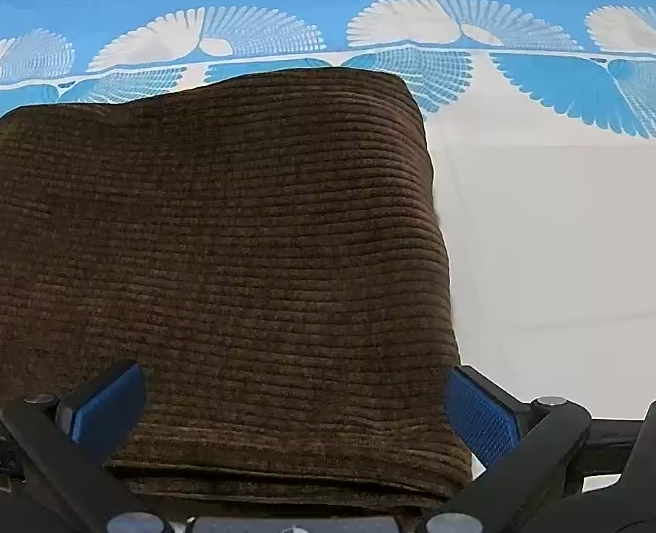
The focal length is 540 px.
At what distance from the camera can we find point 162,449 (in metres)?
0.218

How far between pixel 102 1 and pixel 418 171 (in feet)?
2.070

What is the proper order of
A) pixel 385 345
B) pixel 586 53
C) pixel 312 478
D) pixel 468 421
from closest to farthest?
pixel 468 421, pixel 312 478, pixel 385 345, pixel 586 53

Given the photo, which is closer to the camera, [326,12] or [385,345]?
[385,345]

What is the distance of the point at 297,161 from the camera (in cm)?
30.3

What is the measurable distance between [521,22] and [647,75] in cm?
16.1

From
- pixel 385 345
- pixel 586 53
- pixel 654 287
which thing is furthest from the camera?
pixel 586 53

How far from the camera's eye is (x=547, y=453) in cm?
7.6

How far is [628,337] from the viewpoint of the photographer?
291 mm

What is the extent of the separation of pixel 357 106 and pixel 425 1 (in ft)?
1.246

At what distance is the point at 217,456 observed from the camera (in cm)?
21.6

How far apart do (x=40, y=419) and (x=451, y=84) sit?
0.464m

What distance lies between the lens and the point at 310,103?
0.314 metres

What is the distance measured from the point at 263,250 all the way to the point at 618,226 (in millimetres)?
253

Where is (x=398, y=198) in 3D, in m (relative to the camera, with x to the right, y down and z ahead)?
(0.038, -0.037, 0.288)

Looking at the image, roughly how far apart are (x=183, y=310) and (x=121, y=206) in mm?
86

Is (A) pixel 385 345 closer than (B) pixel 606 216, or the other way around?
(A) pixel 385 345

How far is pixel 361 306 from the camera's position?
0.264 meters

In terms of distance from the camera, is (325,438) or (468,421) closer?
(468,421)

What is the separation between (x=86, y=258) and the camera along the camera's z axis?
0.284m

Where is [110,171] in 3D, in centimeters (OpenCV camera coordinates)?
(-13.6, -5.9, 31.6)

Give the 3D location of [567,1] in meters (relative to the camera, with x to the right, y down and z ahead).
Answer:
(0.325, -0.348, 0.607)

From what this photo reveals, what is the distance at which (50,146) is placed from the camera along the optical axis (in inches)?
12.58
